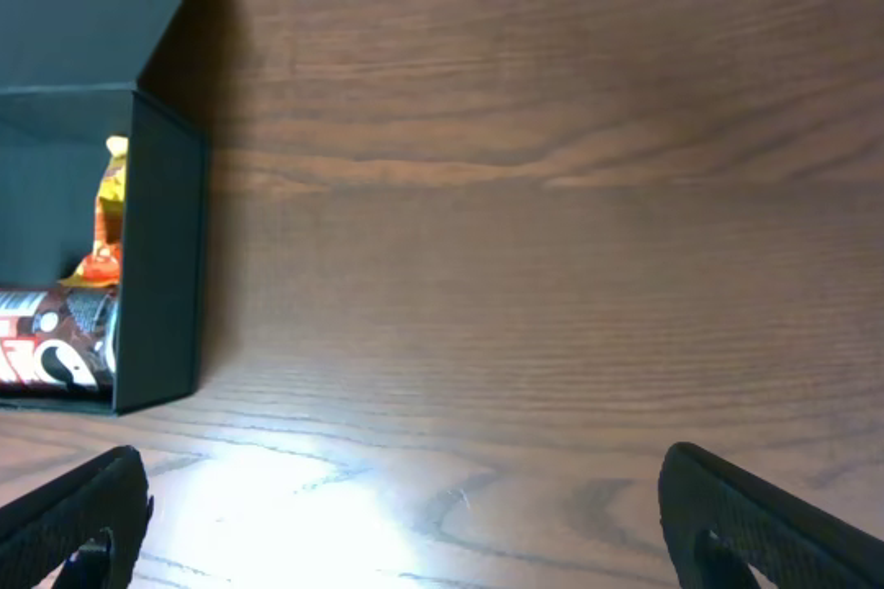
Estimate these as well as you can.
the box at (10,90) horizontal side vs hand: Left
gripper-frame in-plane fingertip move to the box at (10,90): 9 in to the left; 2 in up
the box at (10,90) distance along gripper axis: 10 in
